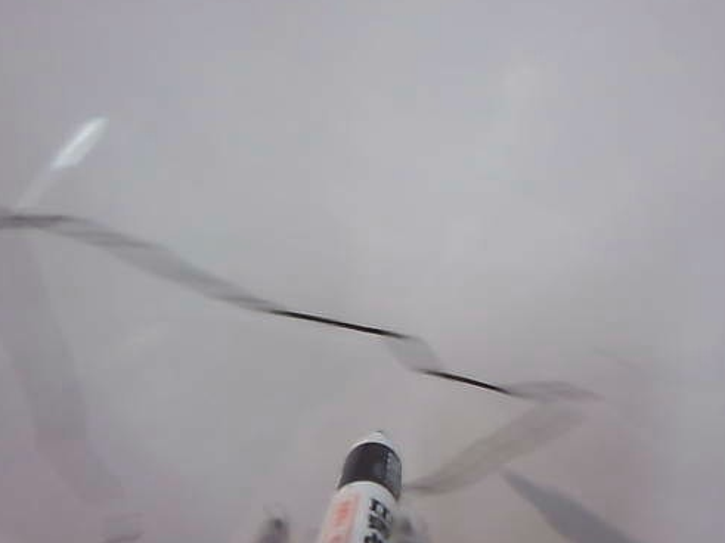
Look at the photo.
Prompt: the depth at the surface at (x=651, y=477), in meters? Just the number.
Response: 0.241

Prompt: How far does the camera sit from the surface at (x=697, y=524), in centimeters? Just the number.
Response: 24.5

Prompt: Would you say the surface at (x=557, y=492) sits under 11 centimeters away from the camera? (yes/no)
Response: no

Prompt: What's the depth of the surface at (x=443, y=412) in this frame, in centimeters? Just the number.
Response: 25.8

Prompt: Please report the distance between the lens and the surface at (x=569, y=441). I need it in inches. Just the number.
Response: 9.7

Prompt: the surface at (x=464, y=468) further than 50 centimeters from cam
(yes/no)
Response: no

